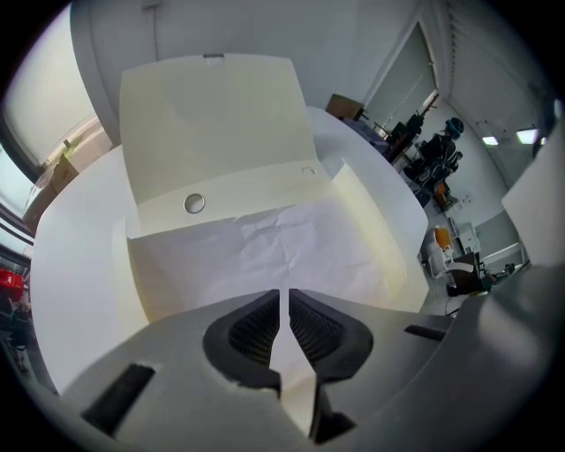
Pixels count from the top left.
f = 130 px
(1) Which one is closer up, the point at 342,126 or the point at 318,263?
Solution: The point at 318,263
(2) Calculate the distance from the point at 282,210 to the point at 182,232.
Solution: 0.140 m
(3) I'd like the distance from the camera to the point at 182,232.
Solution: 0.148 m
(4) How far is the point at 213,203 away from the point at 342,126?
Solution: 0.510 m
